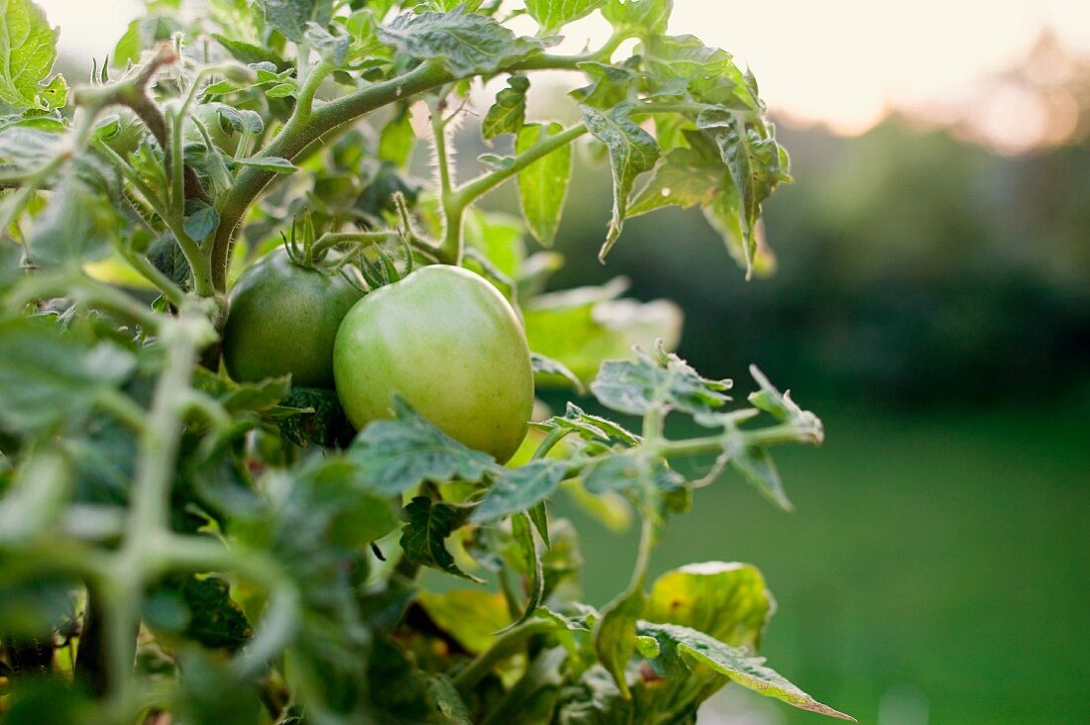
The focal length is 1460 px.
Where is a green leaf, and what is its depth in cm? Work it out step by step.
Pixel: (726, 666)
Edge pixels: (636, 628), (854, 720)
Size in the image = sqrt((854 - 636)^2 + (720 - 628)^2) = 237 px
Physical size ≈ 7.4 cm
Depth = focal length * physical size / size in the image = 1460 * 7.4 / 237 = 45.6 cm
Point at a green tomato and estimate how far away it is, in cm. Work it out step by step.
Pixel: (438, 359)
Edge pixels: (345, 317), (532, 398)
Size in the image = sqrt((532 - 345)^2 + (398 - 317)^2) = 204 px
Physical size ≈ 6.3 cm
Depth = focal length * physical size / size in the image = 1460 * 6.3 / 204 = 45.1 cm
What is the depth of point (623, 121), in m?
0.455
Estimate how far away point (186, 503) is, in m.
0.367
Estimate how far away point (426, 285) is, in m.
0.459
